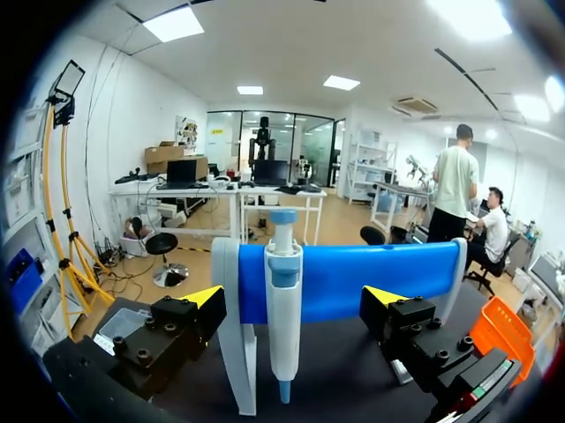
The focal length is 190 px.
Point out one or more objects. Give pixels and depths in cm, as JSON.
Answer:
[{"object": "white-legged pipette stand", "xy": [353, 278], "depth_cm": 15.0}]

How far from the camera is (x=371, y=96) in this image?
10.353ft

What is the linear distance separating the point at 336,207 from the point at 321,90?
8.855 feet

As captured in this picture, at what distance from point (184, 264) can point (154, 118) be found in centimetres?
255.6

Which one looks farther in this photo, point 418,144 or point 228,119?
point 228,119

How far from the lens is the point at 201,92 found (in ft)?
11.387

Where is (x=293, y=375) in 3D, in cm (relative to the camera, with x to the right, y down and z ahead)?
(0.2, 13.7, 12.3)

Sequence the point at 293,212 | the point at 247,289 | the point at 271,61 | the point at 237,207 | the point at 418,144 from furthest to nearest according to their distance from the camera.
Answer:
the point at 418,144, the point at 271,61, the point at 237,207, the point at 247,289, the point at 293,212

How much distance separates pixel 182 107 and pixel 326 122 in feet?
13.597

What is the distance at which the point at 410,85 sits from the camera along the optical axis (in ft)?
6.642

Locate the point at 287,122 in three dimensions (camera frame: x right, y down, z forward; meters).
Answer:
(-0.132, -2.964, 5.125)

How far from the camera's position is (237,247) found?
137 millimetres

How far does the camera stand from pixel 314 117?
5.142m

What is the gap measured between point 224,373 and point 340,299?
267 mm

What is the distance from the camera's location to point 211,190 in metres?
1.497

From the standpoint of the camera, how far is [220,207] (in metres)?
3.377

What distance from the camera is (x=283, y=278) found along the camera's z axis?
10.8 centimetres

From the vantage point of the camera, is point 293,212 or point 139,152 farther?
point 139,152
